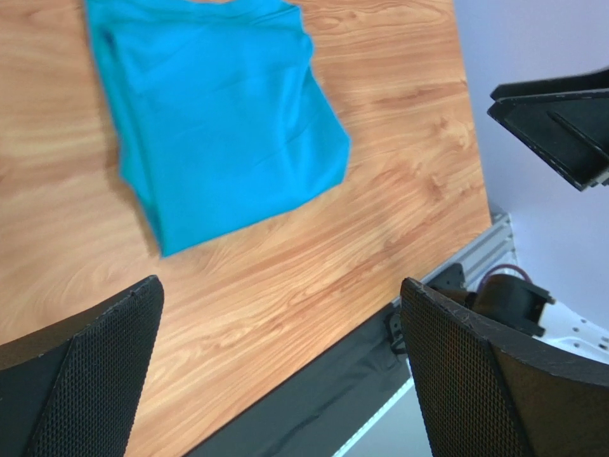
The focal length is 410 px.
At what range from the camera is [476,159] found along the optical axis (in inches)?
28.61

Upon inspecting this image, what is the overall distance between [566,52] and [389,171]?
344mm

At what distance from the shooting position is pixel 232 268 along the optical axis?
39.7 centimetres

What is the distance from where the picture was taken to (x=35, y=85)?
0.945ft

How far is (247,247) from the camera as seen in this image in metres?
0.41

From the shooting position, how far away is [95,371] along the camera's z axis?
92 millimetres

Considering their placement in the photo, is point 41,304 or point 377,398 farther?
point 377,398

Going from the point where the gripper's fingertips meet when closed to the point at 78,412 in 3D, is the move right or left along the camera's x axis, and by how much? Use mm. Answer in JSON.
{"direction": "left", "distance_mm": 40}

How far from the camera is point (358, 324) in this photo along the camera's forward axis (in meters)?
0.52

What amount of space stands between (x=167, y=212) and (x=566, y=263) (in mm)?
750

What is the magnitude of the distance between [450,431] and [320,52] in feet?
1.49

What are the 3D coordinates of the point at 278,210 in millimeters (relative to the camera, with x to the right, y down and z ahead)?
(-26, -17, 397)

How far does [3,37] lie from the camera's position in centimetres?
27.5

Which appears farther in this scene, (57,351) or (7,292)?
(7,292)

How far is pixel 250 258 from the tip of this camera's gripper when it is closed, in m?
0.27

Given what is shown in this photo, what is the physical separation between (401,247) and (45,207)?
0.43m

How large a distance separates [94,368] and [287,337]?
36.1 cm

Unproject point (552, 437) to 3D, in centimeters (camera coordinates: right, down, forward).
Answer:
(3.9, 3.3, 6.6)

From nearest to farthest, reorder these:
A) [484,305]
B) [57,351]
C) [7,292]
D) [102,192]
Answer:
[57,351]
[7,292]
[102,192]
[484,305]

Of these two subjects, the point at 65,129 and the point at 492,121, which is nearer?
the point at 65,129

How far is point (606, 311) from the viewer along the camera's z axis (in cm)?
77.1

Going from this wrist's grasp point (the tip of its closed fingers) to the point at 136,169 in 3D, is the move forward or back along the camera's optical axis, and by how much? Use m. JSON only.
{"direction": "forward", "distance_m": 0.165}

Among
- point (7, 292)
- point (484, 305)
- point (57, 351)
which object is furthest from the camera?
point (484, 305)

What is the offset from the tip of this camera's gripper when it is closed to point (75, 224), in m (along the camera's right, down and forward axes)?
(-0.166, -0.024, 0.155)

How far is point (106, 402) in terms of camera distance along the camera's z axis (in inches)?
3.86

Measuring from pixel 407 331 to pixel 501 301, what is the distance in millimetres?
422

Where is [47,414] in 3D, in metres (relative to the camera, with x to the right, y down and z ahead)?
(-0.048, 0.035, 0.073)
